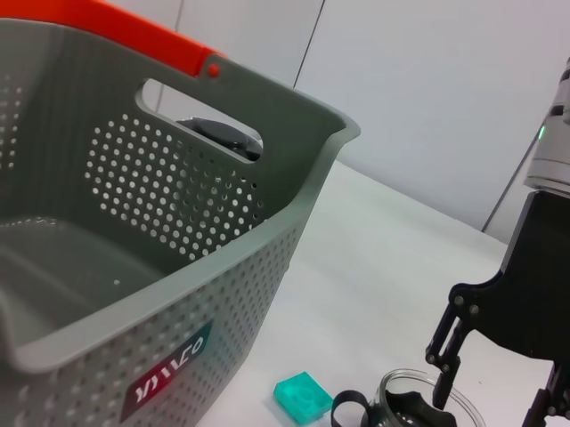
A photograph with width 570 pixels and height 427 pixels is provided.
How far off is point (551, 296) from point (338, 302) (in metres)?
0.294

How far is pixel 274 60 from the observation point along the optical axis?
830 millimetres

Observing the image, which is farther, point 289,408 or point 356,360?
point 356,360

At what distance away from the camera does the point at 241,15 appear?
685mm

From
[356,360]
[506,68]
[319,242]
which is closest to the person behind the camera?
[356,360]

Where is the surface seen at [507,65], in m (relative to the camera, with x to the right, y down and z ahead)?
(0.329, -0.220, 0.791)

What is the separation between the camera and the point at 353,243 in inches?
25.98

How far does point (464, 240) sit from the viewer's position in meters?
0.793

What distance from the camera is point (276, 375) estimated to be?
40.7 centimetres

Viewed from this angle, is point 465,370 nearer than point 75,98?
No

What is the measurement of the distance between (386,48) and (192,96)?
537 millimetres

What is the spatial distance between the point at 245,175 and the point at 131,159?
0.335ft

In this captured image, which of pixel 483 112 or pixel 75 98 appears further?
pixel 483 112

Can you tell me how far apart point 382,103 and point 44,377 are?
79.6cm

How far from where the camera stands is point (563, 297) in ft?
0.796

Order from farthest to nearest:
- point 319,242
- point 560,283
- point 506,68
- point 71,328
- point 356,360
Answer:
point 506,68 > point 319,242 > point 356,360 > point 560,283 > point 71,328

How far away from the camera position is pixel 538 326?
25.1 cm

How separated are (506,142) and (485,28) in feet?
0.554

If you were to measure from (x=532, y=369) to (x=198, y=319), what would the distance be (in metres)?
0.430

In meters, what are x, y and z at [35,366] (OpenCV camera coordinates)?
(-0.061, 0.037, 0.137)

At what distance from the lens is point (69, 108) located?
429 mm

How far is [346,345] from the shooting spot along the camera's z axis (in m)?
0.469

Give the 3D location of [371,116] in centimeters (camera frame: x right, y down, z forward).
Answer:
(15.2, -16.6, 89.4)
